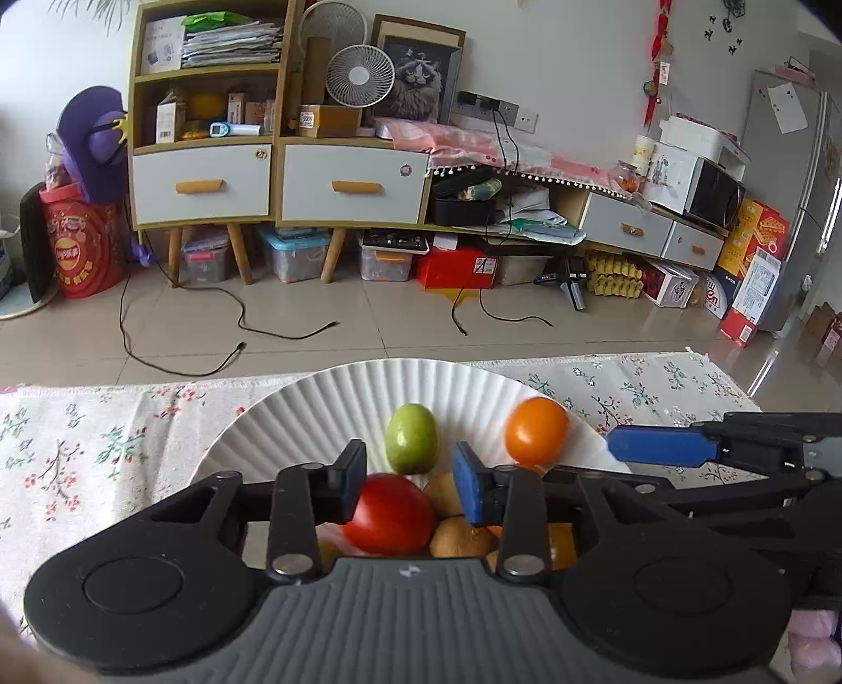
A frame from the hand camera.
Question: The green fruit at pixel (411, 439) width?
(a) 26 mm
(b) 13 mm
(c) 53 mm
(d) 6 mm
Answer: a

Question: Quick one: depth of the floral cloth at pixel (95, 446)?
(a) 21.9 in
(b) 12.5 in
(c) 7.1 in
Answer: c

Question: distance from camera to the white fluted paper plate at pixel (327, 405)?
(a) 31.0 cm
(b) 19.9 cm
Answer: b

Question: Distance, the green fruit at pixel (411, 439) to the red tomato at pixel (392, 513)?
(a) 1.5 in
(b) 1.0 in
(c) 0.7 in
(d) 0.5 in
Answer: a

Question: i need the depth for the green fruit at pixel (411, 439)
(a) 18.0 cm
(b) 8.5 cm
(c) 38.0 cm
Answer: a

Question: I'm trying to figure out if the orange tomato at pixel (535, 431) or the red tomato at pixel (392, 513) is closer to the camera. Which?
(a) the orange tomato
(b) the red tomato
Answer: b

